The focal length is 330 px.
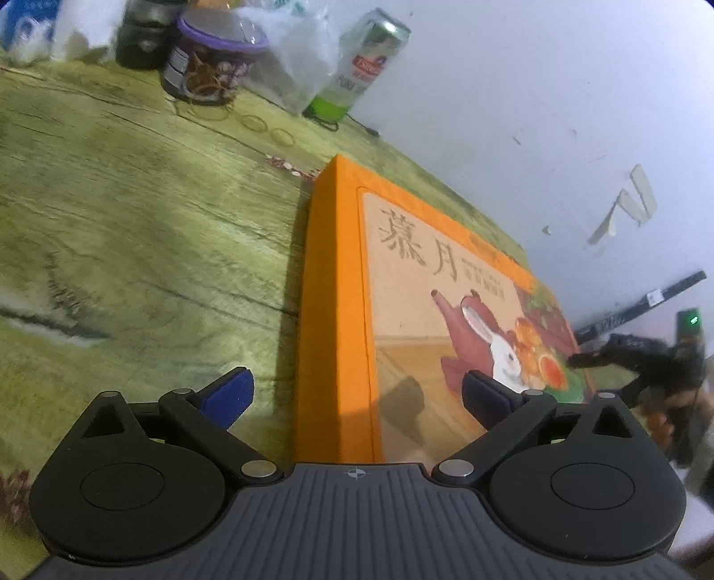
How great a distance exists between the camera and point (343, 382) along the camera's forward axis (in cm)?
15.8

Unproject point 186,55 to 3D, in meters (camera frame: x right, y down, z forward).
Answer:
(-0.151, -0.213, 0.212)

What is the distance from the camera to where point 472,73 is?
35.8 cm

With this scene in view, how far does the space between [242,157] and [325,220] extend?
11.5cm

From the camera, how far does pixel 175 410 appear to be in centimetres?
8.0

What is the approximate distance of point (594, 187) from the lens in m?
0.495

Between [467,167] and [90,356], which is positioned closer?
[90,356]

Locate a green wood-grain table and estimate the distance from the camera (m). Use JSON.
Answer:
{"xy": [134, 232], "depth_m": 0.180}

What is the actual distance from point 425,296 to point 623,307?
102.1cm

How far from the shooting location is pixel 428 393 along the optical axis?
18.8 centimetres

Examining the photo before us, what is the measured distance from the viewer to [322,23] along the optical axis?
257mm

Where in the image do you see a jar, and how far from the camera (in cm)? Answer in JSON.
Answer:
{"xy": [205, 67], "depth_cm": 22.4}

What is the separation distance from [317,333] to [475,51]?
0.407 meters

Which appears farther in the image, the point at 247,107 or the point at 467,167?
the point at 467,167

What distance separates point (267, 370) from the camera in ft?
0.647

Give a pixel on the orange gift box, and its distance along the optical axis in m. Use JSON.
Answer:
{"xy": [402, 250], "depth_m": 0.240}

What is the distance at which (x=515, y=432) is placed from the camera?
0.072m

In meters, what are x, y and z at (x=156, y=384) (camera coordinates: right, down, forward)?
(-0.107, 0.048, 0.152)

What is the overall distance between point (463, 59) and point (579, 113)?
0.214m

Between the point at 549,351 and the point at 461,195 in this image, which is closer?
the point at 549,351
